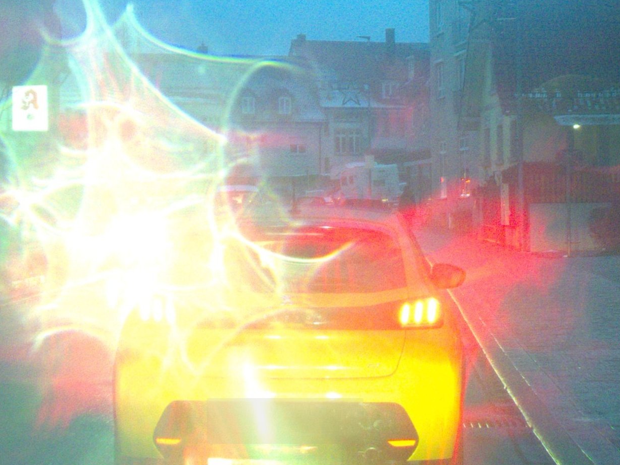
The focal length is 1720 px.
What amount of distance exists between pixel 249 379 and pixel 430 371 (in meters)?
0.82

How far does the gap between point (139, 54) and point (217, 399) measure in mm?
41888

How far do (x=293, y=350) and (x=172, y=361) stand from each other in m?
0.55

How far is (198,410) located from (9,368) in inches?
298

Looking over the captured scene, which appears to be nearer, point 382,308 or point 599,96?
point 382,308

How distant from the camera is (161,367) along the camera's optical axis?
25.5 ft

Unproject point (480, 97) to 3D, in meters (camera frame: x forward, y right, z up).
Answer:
(59.67, 5.90, 4.64)

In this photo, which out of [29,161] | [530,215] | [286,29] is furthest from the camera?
[29,161]

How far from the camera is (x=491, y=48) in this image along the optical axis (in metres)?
58.6

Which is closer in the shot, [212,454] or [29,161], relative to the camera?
[212,454]

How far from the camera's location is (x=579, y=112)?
172 feet

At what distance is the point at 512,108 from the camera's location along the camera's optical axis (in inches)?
2243

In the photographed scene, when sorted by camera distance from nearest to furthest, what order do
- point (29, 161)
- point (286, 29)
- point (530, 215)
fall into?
point (286, 29), point (530, 215), point (29, 161)

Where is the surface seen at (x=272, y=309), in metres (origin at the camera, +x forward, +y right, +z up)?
(7.71, -0.17, -0.34)

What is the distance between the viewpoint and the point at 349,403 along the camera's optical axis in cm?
765

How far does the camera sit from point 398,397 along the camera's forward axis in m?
7.66

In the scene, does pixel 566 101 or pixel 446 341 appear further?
pixel 566 101

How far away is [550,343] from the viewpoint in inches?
667

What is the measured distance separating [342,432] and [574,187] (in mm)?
34588

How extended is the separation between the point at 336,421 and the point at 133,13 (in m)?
41.8

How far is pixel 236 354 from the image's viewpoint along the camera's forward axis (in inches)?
303

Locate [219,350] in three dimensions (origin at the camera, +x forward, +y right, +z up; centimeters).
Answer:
(772, -41, -52)

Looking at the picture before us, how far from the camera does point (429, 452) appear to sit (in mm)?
7699
